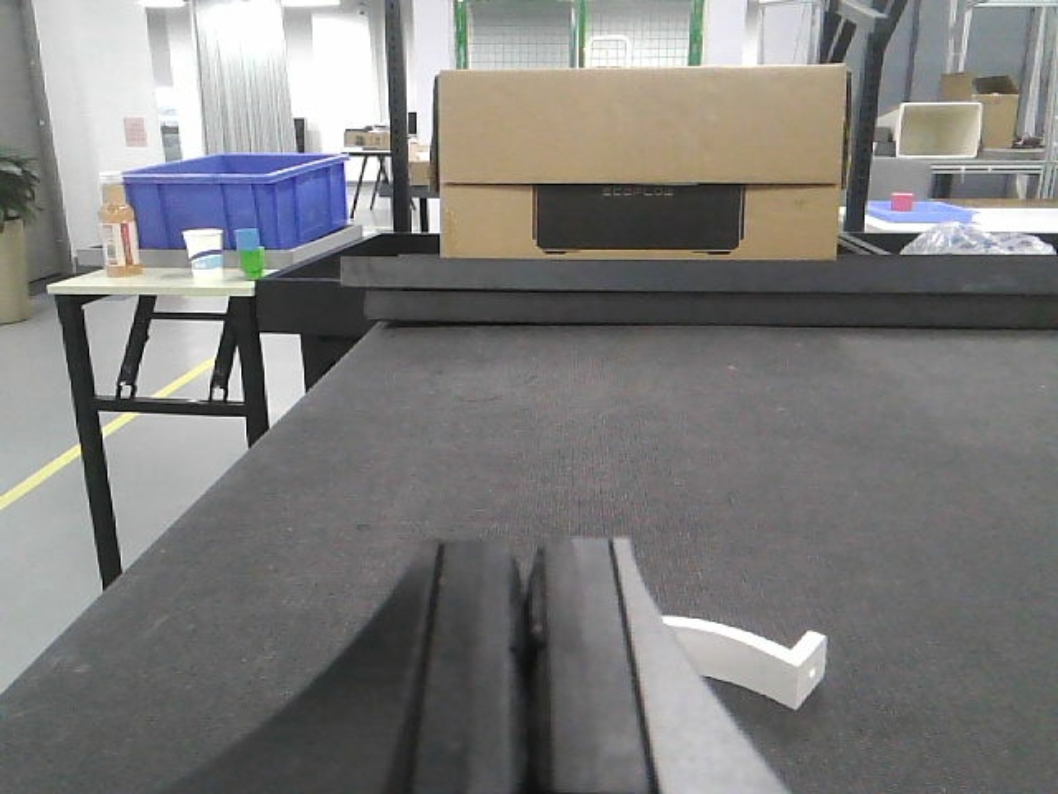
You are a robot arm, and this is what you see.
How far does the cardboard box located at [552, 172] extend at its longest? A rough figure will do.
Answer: 18 in
